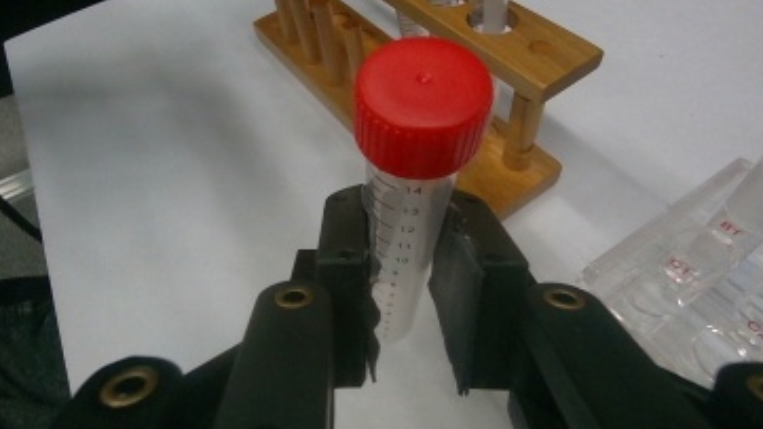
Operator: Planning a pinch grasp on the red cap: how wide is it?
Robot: 1.6 cm
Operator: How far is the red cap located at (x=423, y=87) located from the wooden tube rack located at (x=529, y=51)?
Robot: 15.5 cm
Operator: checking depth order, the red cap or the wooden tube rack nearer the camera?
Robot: The red cap
